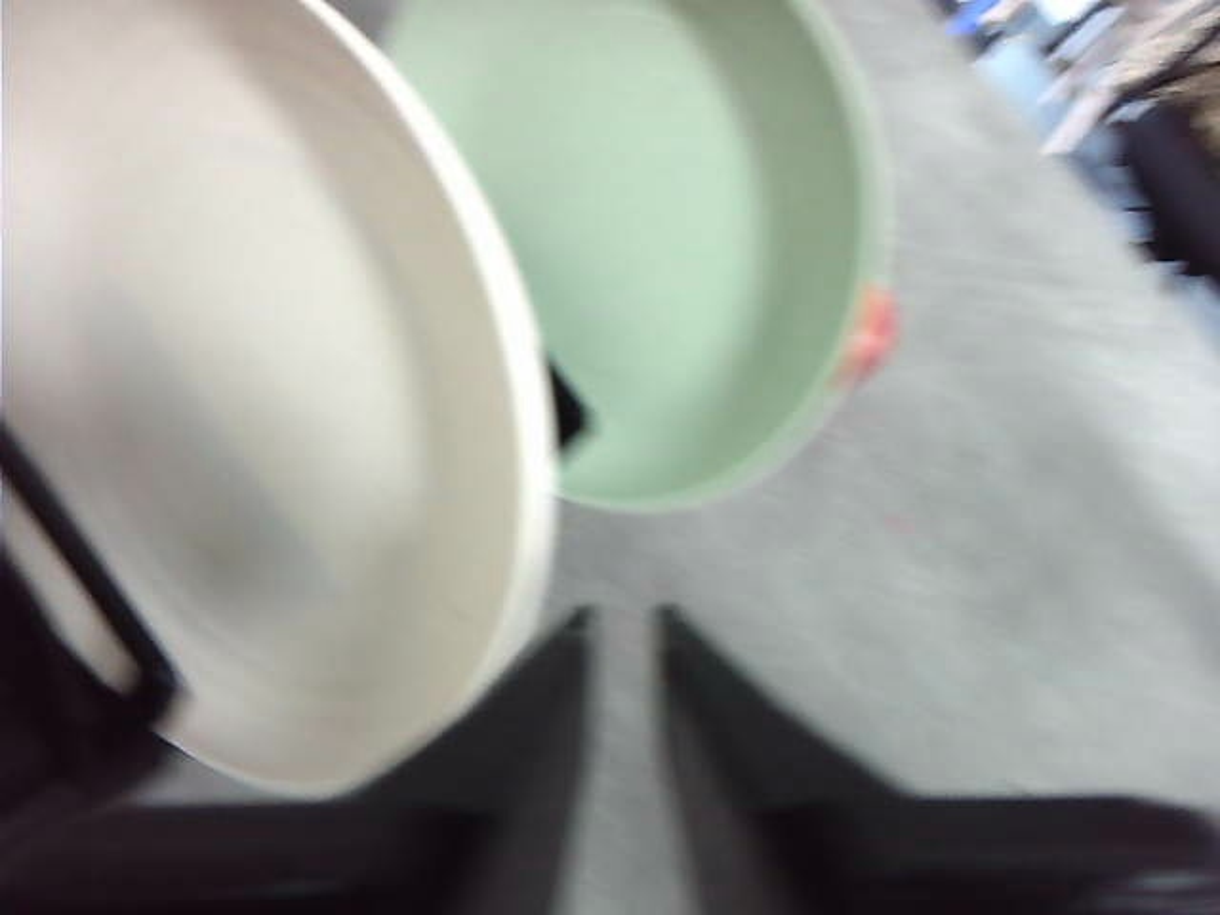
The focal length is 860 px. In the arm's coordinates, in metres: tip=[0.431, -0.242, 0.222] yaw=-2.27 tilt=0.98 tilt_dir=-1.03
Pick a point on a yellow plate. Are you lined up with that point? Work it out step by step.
Yellow plate: at (246, 401)
Spot straight below the gripper: (358, 849)
Gap right in the picture ~ -0.062 m
Gap up in the picture ~ 0.091 m
Picture right, in the arm's axes = (cos(yaw), sin(yaw)) = (cos(-2.27), sin(-2.27)) = (-0.644, -0.765)
Picture up, in the arm's axes = (-sin(yaw), cos(yaw)) = (0.765, -0.644)
Move = gap right * picture right + gap up * picture up = -0.062 * (-0.644, -0.765) + 0.091 * (0.765, -0.644) = (0.110, -0.011) m
Goal = tip + move = (0.431, -0.242) + (0.110, -0.011) = (0.541, -0.253) m
Length of the move = sqrt(0.110**2 + (-0.011)**2) = 0.111 m
Lined up (within 0.02 m)? 0.111 >= 0.02, so no
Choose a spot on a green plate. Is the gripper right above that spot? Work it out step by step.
Green plate: at (668, 246)
Spot straight below the gripper: (358, 849)
Gap right in the picture ~ 0.055 m
Gap up in the picture ~ 0.180 m
Picture right, in the arm's axes = (cos(yaw), sin(yaw)) = (cos(-2.27), sin(-2.27)) = (-0.644, -0.765)
Picture up, in the arm's axes = (-sin(yaw), cos(yaw)) = (0.765, -0.644)
Move = gap right * picture right + gap up * picture up = 0.055 * (-0.644, -0.765) + 0.180 * (0.765, -0.644) = (0.102, -0.158) m
Goal = tip + move = (0.431, -0.242) + (0.102, -0.158) = (0.533, -0.400) m
Length of the move = sqrt(0.102**2 + (-0.158)**2) = 0.188 m
Lined up (within 0.02 m)? 0.188 >= 0.02, so no
